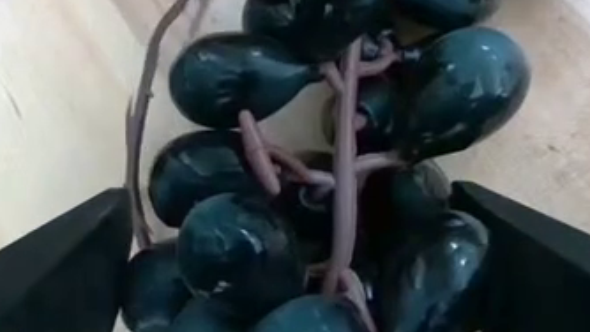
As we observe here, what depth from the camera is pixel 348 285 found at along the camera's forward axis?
0.301 ft

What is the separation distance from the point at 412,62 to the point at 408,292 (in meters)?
0.037

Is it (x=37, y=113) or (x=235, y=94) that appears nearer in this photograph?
(x=235, y=94)

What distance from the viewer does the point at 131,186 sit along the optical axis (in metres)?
0.134

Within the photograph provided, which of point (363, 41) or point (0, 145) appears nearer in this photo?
point (363, 41)

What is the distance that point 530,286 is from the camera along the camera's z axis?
8.7cm

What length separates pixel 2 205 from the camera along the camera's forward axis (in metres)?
0.143

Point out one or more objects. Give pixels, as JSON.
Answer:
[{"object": "black grapes", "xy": [331, 108]}]

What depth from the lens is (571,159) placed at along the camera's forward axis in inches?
4.44

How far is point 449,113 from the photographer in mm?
91

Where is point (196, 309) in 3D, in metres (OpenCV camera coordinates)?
(-0.016, 0.023, 0.092)

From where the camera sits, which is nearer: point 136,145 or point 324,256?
point 324,256

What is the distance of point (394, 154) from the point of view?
100 millimetres

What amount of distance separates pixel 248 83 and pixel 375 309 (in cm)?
4.1

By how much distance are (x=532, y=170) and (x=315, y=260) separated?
46 mm

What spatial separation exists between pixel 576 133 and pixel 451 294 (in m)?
0.047

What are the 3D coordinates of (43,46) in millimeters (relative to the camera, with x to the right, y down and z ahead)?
(-69, -32, 150)

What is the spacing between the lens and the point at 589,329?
7.5 cm
